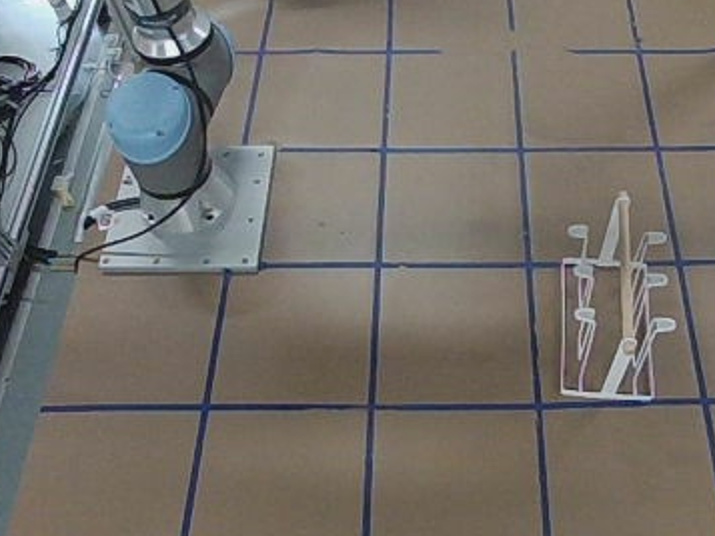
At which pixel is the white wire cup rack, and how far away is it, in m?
(605, 323), 1.118 m
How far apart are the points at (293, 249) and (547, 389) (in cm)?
46.4
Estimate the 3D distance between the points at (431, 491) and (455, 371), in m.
0.181
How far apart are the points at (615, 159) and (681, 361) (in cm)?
39.3
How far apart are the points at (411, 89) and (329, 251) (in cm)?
38.1
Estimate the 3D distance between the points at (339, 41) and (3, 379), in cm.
132.0
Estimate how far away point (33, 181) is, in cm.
212.2
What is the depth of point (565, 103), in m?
1.350
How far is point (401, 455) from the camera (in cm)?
102.8
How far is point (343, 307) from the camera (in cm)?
114.5
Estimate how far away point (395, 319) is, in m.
1.130
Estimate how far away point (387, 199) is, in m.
1.246
